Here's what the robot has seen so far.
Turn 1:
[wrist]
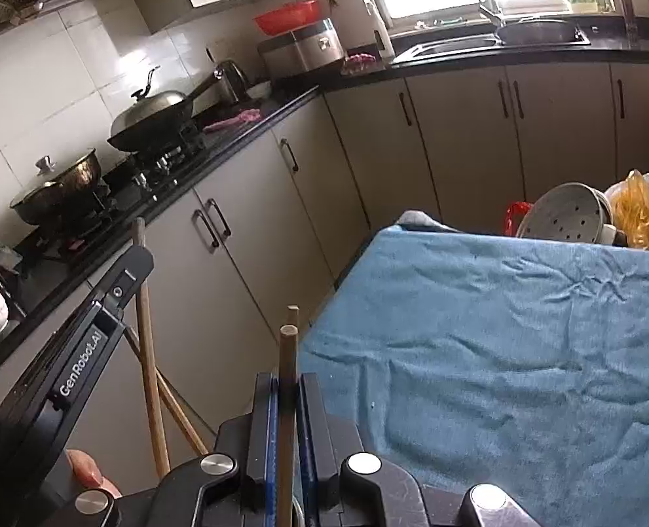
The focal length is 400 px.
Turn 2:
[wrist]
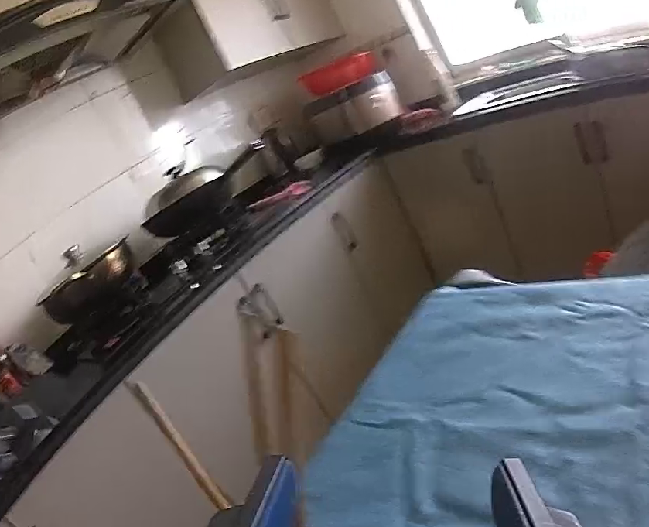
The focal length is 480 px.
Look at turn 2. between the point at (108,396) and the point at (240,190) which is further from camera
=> the point at (240,190)
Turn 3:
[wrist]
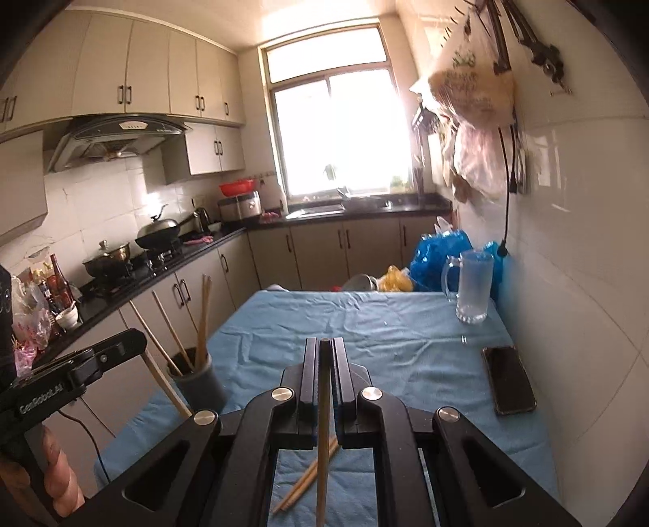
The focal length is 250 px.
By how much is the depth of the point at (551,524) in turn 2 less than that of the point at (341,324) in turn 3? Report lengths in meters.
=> 0.499 metres
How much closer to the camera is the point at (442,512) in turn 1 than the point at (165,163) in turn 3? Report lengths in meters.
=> 1.425 metres
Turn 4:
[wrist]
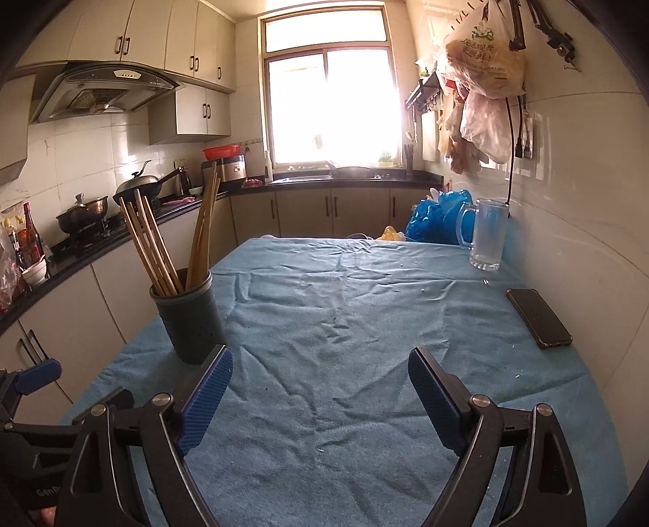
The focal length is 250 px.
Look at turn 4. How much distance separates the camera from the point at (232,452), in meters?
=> 0.175 metres
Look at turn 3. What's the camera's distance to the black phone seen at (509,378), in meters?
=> 0.310 metres
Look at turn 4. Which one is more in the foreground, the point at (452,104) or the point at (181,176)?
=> the point at (452,104)
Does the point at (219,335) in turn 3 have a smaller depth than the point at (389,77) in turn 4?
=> yes
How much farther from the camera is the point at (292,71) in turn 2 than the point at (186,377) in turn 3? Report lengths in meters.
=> 1.841 metres
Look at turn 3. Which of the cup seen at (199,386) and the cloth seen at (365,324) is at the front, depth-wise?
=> the cup
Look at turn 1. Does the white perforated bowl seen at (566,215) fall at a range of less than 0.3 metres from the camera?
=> no
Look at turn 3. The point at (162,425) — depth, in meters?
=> 0.322 metres
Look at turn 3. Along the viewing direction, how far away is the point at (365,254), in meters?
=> 1.610 metres
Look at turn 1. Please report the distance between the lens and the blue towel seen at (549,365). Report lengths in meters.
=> 0.326 metres
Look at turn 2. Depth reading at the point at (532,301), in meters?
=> 0.498 metres
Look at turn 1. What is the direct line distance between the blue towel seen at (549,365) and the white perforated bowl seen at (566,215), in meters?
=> 0.548 metres
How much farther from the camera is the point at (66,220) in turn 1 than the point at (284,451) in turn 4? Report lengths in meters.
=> 0.780 metres
